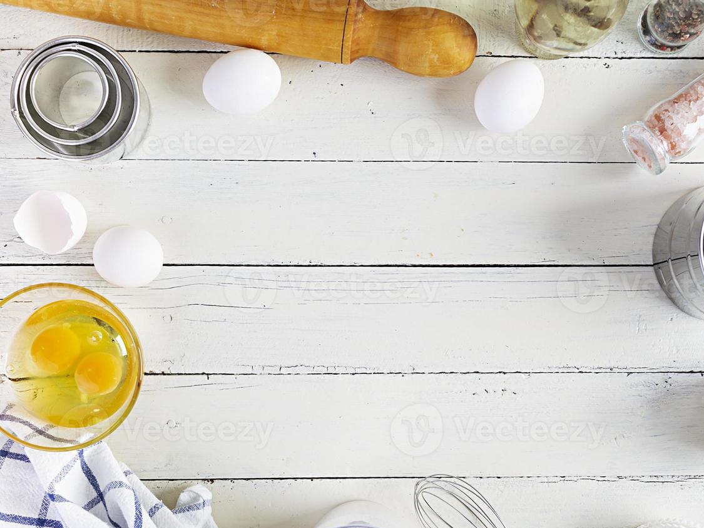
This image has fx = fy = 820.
Can you tell if pixel (525, 410) is more than 100cm away from the camera? Reply YES or NO.
NO.
Give me the depth of the white egg seen at (241, 82).
~57.4cm.
What's the distance to the broken eggshell seen at (51, 221) from the camera position?
~59.5cm.
Tell me the distance from the camera to the stacked round cookie cutter seen at (80, 101).
~59.9cm.
What is the distance between the camera and pixel (341, 362)?
~61.7cm.
Report the depth value at pixel (114, 358).
~57.6cm.
How far away does pixel (238, 436) sit from the point where this was shot?
~61.5cm.
